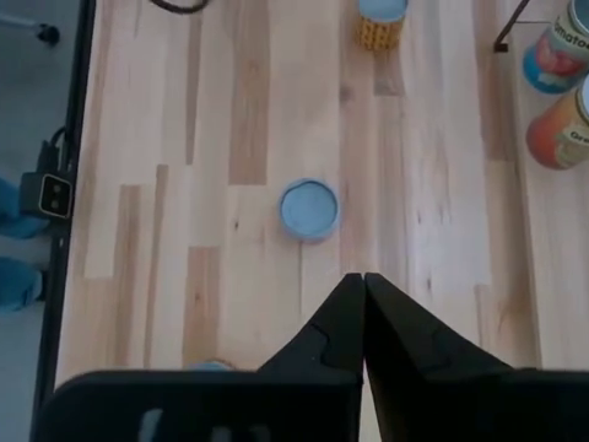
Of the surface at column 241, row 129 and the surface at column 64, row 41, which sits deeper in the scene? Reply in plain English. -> The surface at column 64, row 41 is more distant.
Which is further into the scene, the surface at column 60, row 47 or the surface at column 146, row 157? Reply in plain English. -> I'd go with the surface at column 60, row 47.
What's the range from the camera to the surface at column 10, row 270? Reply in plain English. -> That's 115.6 cm.
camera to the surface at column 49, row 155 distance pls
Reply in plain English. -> It's roughly 47.7 cm from the lens.
